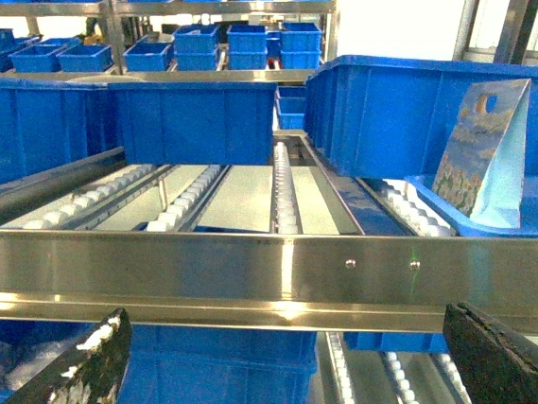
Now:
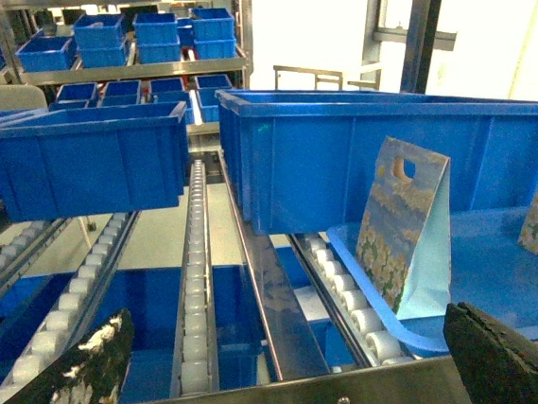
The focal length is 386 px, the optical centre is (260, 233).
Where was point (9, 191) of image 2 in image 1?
[130, 136]
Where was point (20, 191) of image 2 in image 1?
[138, 136]
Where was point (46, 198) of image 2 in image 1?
[157, 145]
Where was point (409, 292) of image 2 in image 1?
[481, 207]
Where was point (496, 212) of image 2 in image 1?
out of view
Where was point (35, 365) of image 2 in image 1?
[163, 227]
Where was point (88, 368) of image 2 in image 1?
on the gripper
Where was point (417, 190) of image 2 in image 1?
[496, 114]
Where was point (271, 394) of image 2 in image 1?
[359, 244]
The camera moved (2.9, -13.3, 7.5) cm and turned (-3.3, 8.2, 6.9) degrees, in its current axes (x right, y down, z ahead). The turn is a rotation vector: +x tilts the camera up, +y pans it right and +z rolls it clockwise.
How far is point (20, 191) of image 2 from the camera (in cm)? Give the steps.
Same point in image 1: (138, 136)
Lens distortion: small
With the camera's turn undone = (138, 136) rotated by (3.3, -8.2, -6.9) degrees = (58, 125)
Parallax in y = 125 - 191 = -66 px
Pixels from centre = 125 - 233 = -108 px
Depth = (focal length × move down - pixels from centre × move ahead) / parallax = (386 × (-13.3) - (-108) × 7.5) / (-66) = (-5133.8 - (-810)) / (-66) = -4323.8 / (-66) = 65.5 cm
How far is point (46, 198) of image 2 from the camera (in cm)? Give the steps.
Same point in image 1: (157, 145)
Lens distortion: small
With the camera's turn undone = (157, 145) rotated by (3.3, -8.2, -6.9) degrees = (81, 133)
Parallax in y = 133 - 198 = -65 px
Pixels from centre = 133 - 233 = -100 px
Depth = (focal length × move down - pixels from centre × move ahead) / parallax = (386 × (-13.3) - (-100) × 7.5) / (-65) = (-5133.8 - (-750)) / (-65) = -4383.8 / (-65) = 67.4 cm
